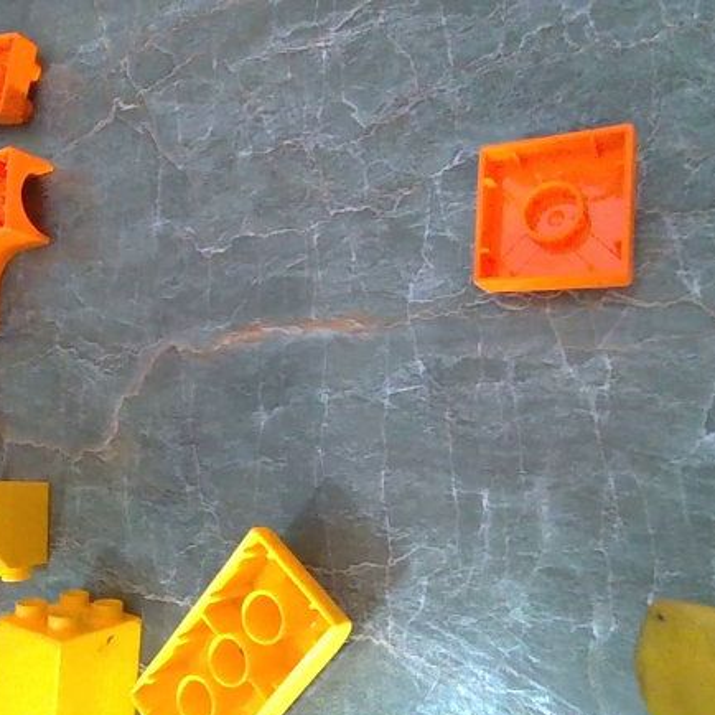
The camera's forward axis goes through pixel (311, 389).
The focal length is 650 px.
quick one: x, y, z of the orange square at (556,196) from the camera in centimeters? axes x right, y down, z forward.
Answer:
[5.3, -4.2, 13.9]
